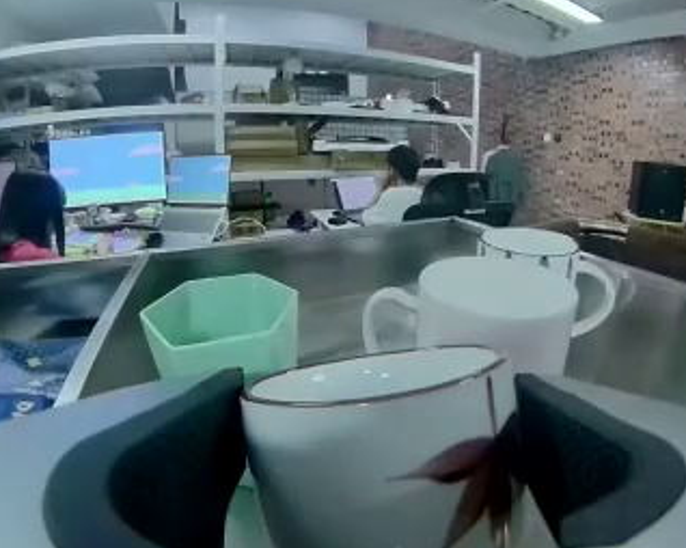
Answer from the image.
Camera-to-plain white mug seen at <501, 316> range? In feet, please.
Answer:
Roughly 0.4 ft.
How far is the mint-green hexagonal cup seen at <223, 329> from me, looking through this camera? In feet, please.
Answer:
Roughly 0.6 ft.
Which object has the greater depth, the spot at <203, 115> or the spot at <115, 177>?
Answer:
The spot at <203, 115>.
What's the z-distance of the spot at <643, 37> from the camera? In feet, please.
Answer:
Roughly 6.2 ft.
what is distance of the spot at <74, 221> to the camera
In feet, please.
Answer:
Roughly 4.4 ft.
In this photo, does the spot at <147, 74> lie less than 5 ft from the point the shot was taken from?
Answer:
No.
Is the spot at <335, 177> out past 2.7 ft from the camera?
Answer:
Yes.
